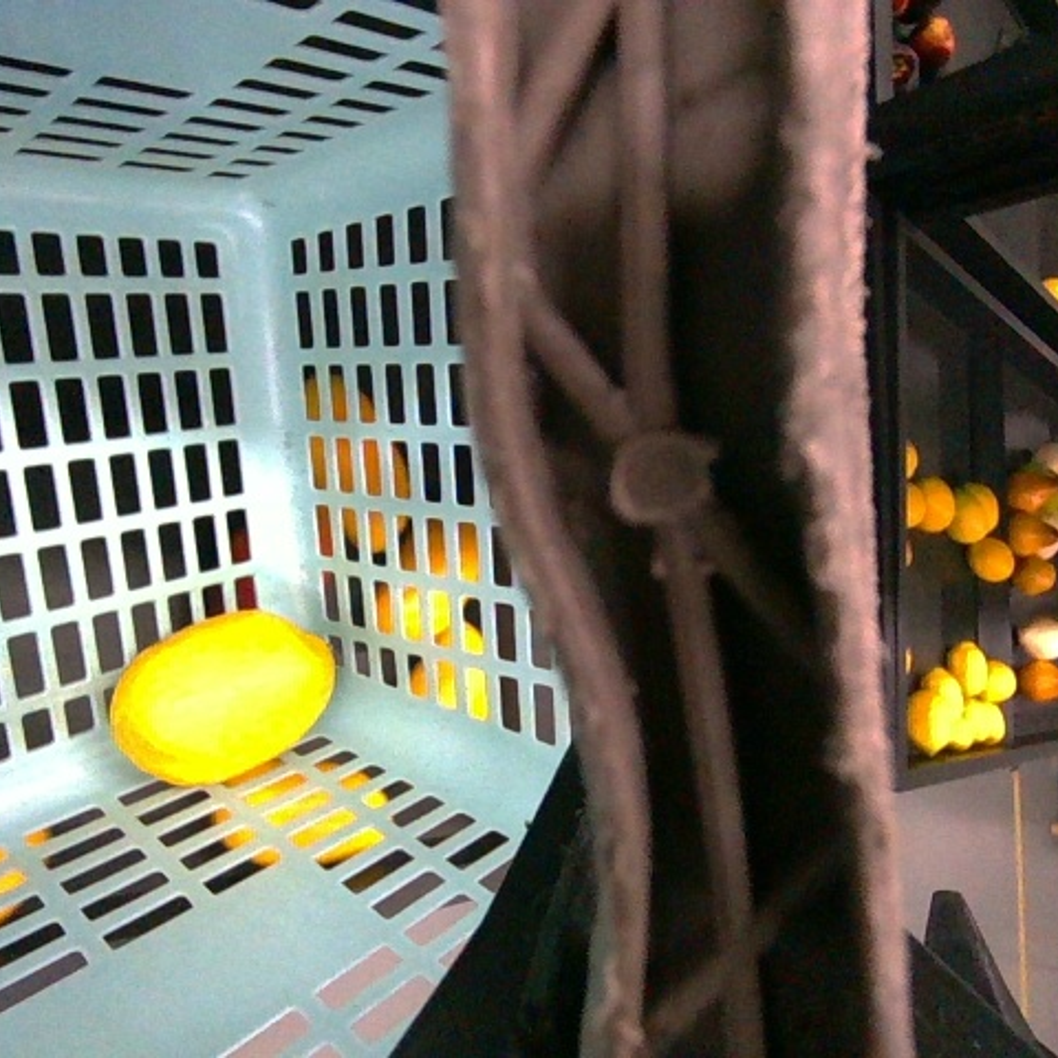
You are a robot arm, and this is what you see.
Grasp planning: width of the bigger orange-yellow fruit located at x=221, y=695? About 2.2 inches
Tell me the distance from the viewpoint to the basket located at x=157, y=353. About 12.0 inches
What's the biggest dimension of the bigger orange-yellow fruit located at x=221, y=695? About 3.1 inches
